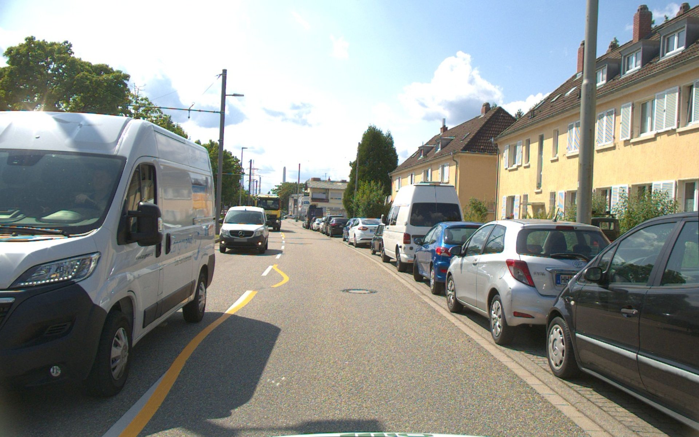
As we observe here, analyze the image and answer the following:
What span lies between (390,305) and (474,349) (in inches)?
136

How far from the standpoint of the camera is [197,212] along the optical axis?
783 centimetres

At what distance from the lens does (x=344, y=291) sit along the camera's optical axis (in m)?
12.0

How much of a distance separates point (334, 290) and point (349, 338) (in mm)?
4775

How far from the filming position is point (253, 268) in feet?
54.6

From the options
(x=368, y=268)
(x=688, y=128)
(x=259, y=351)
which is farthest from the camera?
(x=688, y=128)

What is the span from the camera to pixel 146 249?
5.63 meters

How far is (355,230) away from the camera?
98.4 feet

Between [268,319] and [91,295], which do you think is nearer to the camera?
[91,295]

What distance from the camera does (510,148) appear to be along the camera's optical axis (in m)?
34.8

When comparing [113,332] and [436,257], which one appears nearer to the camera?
[113,332]

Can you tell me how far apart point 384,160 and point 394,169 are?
12.5 metres

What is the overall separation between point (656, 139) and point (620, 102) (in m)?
2.95

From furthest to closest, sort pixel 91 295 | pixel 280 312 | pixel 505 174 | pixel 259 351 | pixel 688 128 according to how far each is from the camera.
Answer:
pixel 505 174
pixel 688 128
pixel 280 312
pixel 259 351
pixel 91 295

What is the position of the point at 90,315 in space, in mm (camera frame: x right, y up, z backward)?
(-2151, -775, -4781)

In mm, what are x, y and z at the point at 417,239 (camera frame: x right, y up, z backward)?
(1464, -547, -13781)

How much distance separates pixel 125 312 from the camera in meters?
4.90

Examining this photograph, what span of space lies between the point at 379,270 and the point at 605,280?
1201 centimetres

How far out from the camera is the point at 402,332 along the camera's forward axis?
7.82m

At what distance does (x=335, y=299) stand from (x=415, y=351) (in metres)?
4.09

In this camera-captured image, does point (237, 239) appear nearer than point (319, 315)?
No

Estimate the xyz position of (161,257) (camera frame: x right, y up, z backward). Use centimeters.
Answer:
(-199, -41, -603)

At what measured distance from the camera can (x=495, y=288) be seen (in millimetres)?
7570
